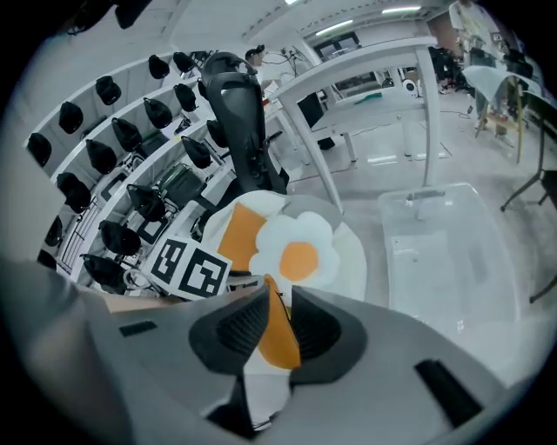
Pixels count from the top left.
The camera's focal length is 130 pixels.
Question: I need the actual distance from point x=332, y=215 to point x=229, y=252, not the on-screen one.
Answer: 18.2 in

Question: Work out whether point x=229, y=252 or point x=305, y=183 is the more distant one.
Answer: point x=305, y=183

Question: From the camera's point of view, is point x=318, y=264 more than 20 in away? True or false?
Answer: false

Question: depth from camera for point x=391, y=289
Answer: 11.3 in

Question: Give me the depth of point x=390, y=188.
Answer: 30.2 in

